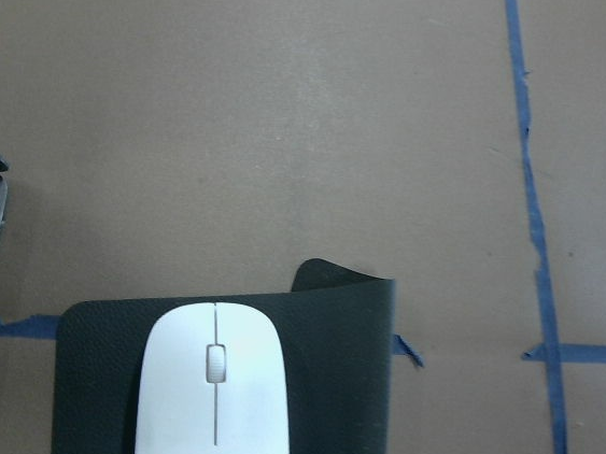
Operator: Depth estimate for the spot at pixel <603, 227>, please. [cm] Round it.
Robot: approx. 31 cm
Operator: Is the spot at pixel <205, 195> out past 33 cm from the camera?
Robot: no
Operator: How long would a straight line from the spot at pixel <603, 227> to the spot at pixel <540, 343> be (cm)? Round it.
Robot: approx. 9 cm
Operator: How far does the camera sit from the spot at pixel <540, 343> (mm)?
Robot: approx. 270 mm
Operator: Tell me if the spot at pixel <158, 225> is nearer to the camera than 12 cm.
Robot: no
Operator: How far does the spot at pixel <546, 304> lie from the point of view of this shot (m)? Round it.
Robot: approx. 0.28 m
